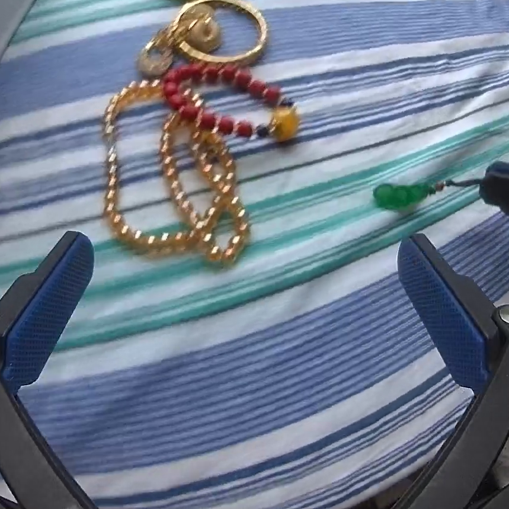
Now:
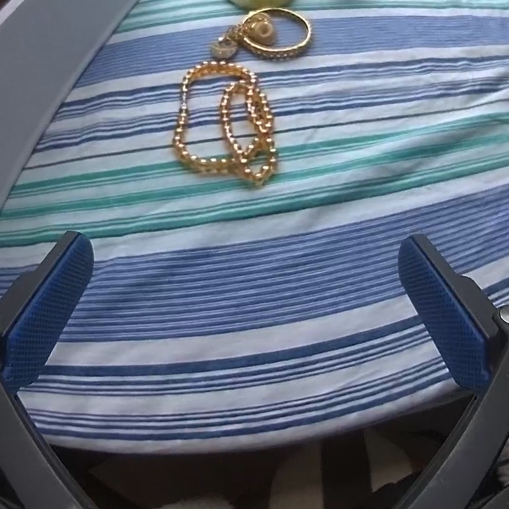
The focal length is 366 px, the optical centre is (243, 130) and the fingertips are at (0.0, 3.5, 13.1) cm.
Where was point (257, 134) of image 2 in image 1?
[215, 189]
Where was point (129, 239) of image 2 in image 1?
[77, 356]
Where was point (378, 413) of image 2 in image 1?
[396, 478]
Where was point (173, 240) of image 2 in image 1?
[135, 351]
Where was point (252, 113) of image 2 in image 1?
[199, 155]
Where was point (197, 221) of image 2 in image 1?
[159, 322]
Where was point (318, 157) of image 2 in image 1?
[298, 212]
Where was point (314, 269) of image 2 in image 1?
[313, 359]
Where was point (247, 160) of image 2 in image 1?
[210, 235]
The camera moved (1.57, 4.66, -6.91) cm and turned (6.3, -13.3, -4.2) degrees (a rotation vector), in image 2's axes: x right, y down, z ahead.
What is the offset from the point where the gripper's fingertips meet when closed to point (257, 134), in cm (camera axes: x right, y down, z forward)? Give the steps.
In image 1: (215, 189)
Lens distortion: small
Corrected for the turn = (215, 189) rotated by (-6.3, 13.3, 4.2) degrees = (295, 233)
Shift in y = 233 - 134 = 99 px
Pixels from centre = 233 - 130 = 103 px
Depth = (focal length * move down - pixels from centre * move ahead) / shift = (366 * 4.66 - 103 * (-6.91)) / 99 = (1705.56 - (-711.73)) / 99 = 2417.29 / 99 = 24.4 cm
Right of the camera = (x - centre x) * depth / focal length = (257 - 243) * 24.4 / 366 = 0.9 cm
Down from the camera = (y - centre y) * depth / focal length = (134 - 130) * 24.4 / 366 = 0.3 cm
Offset = (right, down, depth) - fingertips = (0.9, 0.3, 24.4) - (0.0, 3.5, 13.1) = (0.9, -3.2, 11.3) cm
Would the fingertips close on that exact spot? no
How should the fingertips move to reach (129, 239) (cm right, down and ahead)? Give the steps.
In image 1: (77, 356)
Lens distortion: too large to triangulate
Depth ~ 20.1 cm
Right of the camera ~ -6.7 cm
Down from the camera ~ 6.4 cm
Offset = (right, down, depth) - fingertips = (-6.7, 6.4, 20.1) - (0.0, 3.5, 13.1) = (-6.7, 2.9, 7.0) cm
Would the fingertips close on that exact spot? no
